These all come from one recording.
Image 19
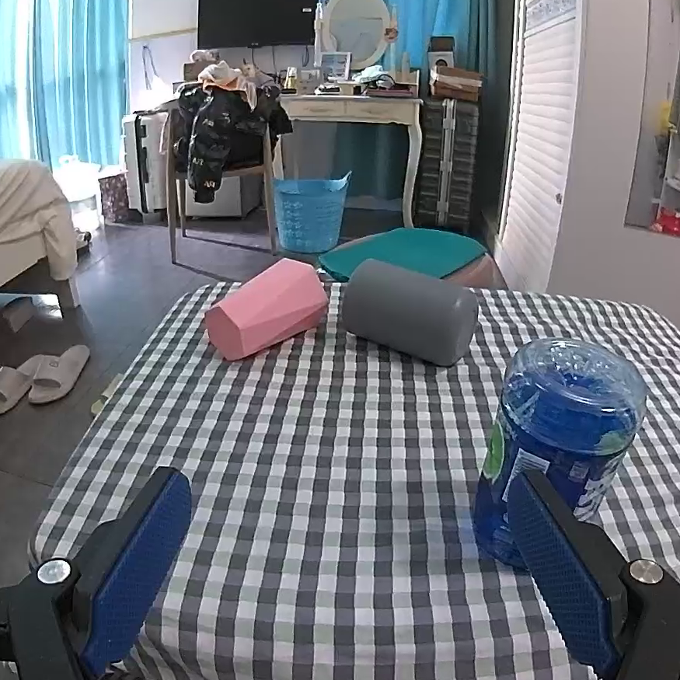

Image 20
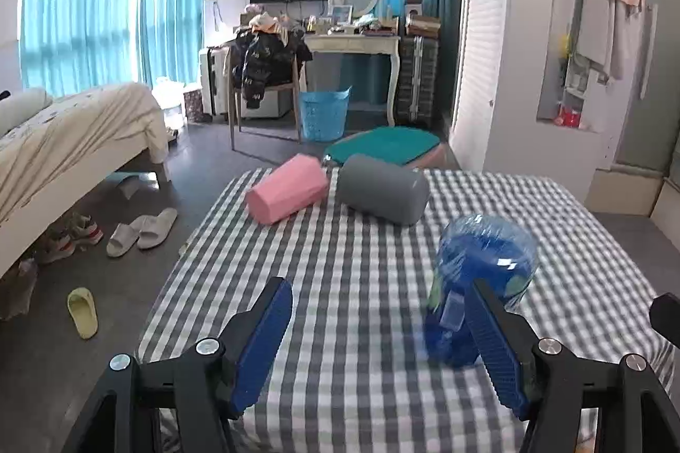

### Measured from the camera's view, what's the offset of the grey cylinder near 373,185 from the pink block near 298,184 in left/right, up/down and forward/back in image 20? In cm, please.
9.5 to the right, 0.3 down and 0.6 back

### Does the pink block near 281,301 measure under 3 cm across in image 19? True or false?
False

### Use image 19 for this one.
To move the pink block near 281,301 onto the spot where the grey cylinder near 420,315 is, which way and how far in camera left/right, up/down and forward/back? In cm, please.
11.5 to the right, 1.3 down and 1.7 back

